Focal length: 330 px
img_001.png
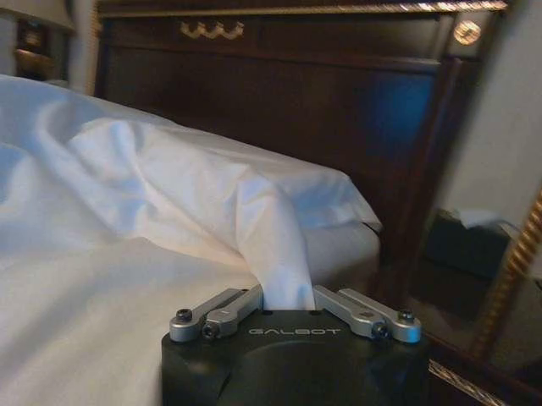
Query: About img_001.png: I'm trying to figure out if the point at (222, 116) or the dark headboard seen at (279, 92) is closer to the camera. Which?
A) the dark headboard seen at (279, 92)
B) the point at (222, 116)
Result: A)
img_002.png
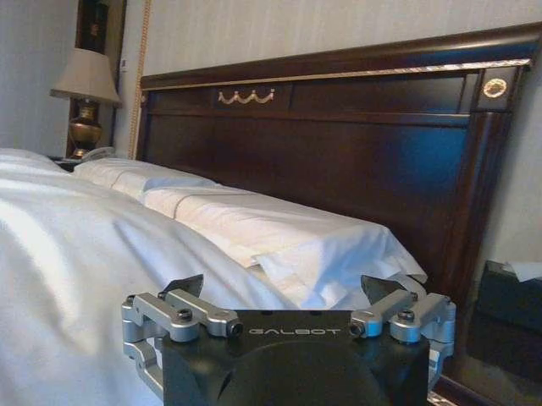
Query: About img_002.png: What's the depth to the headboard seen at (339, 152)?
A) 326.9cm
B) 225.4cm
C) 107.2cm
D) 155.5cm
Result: C)
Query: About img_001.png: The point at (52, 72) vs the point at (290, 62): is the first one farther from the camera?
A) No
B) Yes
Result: B)
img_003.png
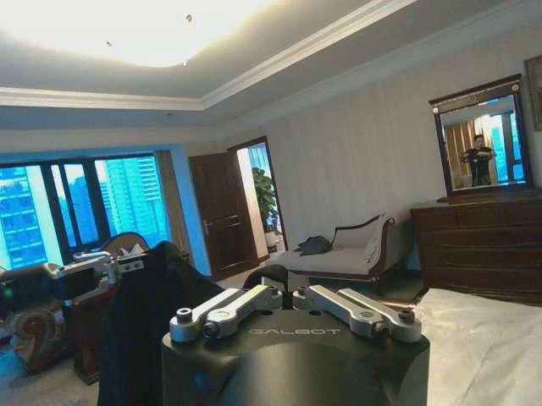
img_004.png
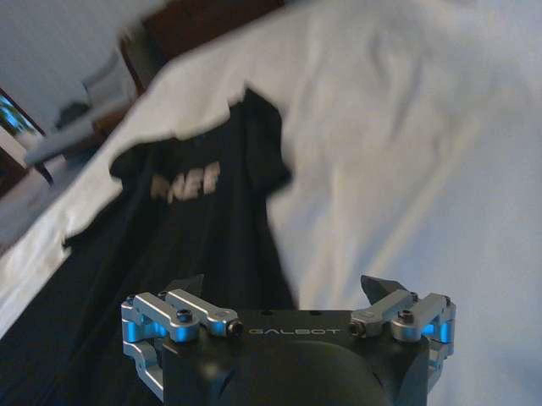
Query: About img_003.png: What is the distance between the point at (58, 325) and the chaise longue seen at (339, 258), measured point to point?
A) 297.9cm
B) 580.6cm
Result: A)
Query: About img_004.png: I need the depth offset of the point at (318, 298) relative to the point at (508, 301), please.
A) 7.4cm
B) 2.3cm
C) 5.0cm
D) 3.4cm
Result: A)
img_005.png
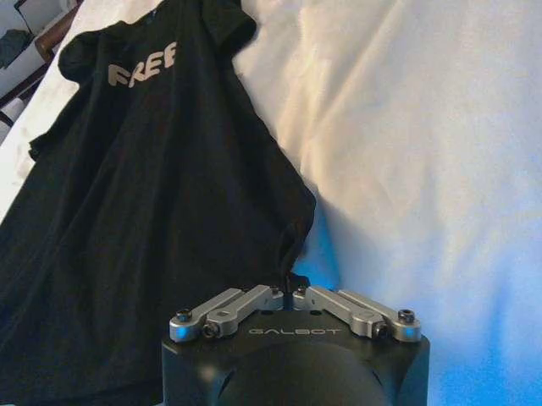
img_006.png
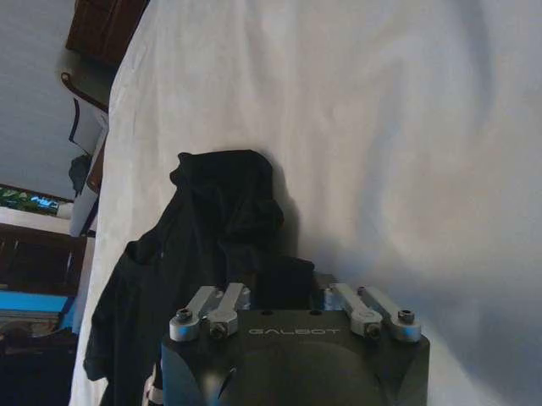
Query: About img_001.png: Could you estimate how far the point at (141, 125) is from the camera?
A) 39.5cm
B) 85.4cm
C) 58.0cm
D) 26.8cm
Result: B)
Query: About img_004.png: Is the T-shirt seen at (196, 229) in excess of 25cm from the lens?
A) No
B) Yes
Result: B)
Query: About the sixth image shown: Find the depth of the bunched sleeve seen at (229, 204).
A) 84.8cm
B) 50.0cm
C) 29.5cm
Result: C)
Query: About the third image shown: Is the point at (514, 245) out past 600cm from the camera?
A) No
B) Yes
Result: A)
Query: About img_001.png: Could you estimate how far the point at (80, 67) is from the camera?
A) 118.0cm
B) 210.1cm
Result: B)
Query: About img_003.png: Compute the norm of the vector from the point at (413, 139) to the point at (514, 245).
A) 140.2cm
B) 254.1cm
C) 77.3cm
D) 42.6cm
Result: A)
